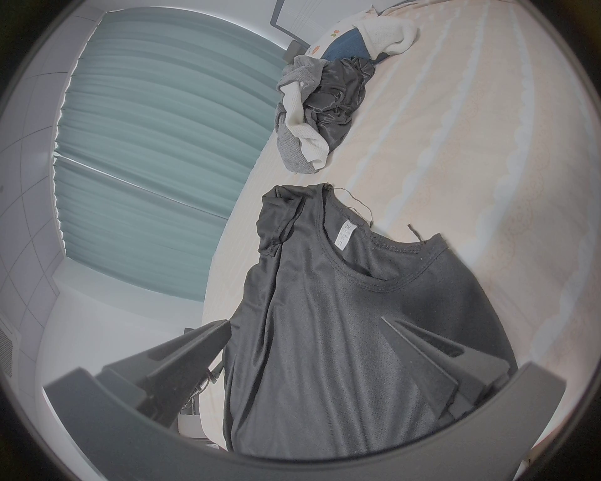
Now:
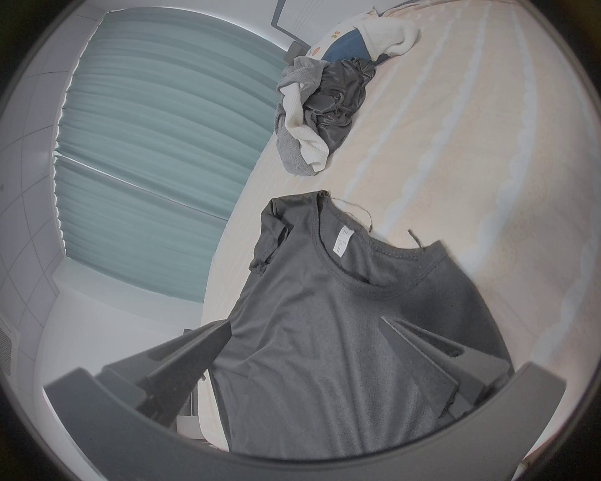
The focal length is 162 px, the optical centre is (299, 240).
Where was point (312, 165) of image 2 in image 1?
[312, 163]
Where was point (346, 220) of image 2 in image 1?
[348, 214]
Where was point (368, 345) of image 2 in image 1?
[370, 337]
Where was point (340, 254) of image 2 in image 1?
[341, 247]
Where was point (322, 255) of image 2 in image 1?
[325, 246]
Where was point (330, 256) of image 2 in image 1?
[333, 248]
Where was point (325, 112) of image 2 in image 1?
[325, 110]
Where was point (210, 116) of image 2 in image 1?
[210, 115]
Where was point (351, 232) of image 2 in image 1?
[354, 226]
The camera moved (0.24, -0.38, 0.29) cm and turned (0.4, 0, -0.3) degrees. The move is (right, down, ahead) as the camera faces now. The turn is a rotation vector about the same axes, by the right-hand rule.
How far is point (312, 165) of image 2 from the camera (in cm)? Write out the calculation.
Same point in image 1: (312, 163)
Lens distortion: small
Corrected for the turn = (312, 163) rotated by (-0.4, 0, 0.3) degrees = (312, 164)
Disparity in y = 164 - 165 = -1 px, too small to triangulate
Depth by eye ≈ 26.8 cm
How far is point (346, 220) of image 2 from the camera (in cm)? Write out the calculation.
Same point in image 1: (348, 214)
Lens distortion: small
Corrected for the turn = (348, 214) rotated by (-0.4, 0, 0.3) degrees = (348, 215)
Disparity in y = 215 - 220 = -5 px, too small to triangulate
Depth by eye ≈ 18.2 cm
